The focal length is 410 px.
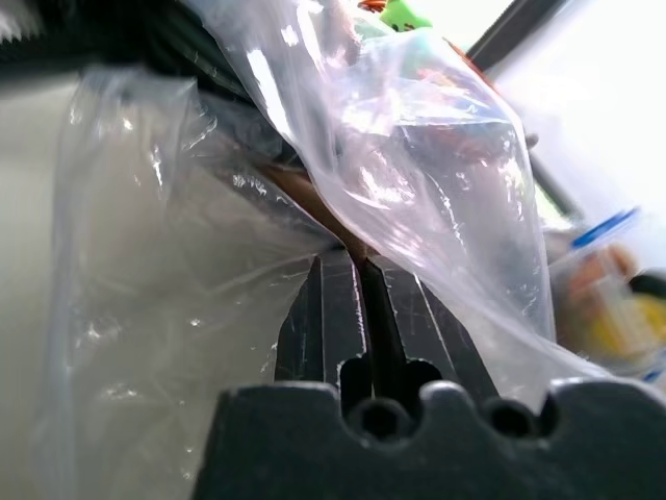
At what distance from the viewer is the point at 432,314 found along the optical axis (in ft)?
0.24

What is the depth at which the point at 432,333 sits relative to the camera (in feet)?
0.23

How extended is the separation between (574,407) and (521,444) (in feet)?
0.03

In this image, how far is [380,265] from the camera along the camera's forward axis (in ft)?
0.28

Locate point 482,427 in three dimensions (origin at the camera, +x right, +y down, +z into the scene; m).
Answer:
(0.022, 0.025, 0.057)

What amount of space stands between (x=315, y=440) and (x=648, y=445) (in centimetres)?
4.2

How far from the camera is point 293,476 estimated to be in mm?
51

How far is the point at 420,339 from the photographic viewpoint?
68 millimetres

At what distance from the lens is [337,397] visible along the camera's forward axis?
0.06m

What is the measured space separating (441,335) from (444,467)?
0.02 meters

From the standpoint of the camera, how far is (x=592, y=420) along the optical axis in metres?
0.06

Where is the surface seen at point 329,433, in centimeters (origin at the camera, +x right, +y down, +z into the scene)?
(0.0, 2.5, 5.6)

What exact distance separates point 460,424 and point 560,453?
0.041ft

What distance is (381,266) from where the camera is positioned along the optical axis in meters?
0.09

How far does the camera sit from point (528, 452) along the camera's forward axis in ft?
0.17

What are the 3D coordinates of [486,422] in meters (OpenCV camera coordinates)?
(0.023, 0.025, 0.059)
